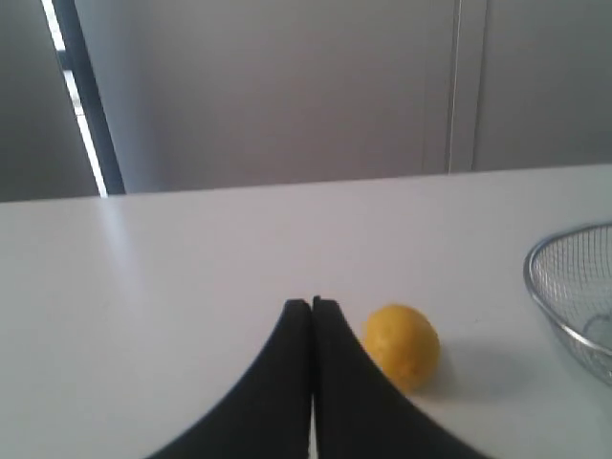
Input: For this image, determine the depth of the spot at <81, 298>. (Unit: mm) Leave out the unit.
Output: 494
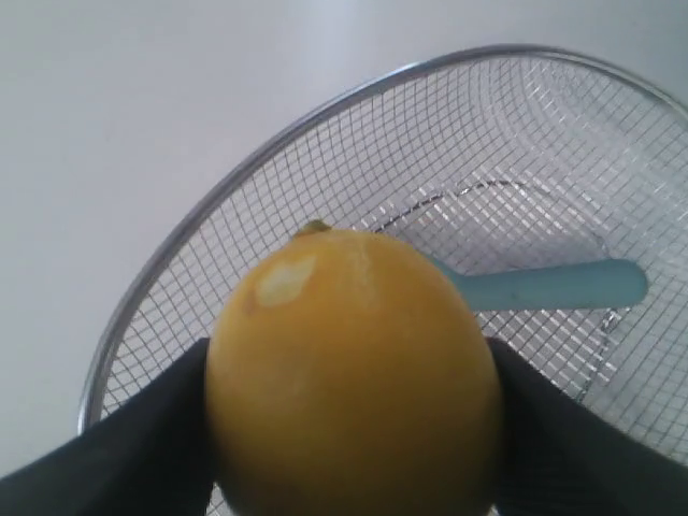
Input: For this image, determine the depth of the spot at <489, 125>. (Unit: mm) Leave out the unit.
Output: 276
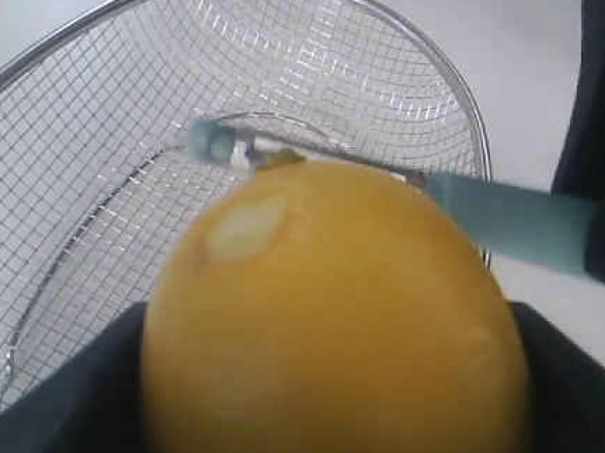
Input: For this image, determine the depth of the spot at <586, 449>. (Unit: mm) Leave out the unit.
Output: 81
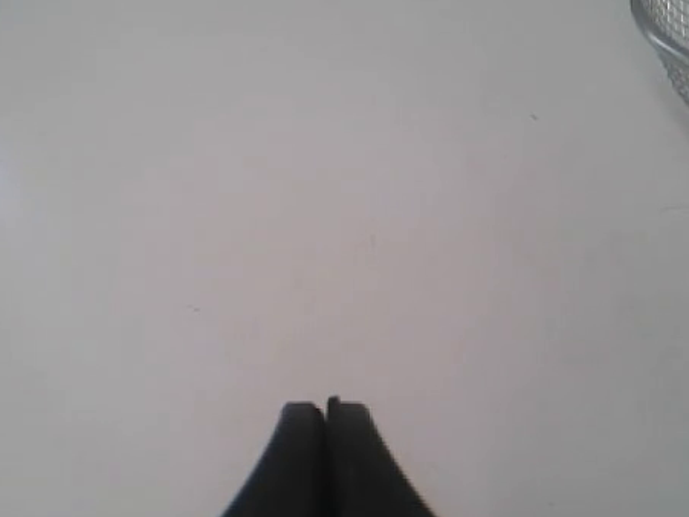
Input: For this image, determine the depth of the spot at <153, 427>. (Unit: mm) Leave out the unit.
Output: 269
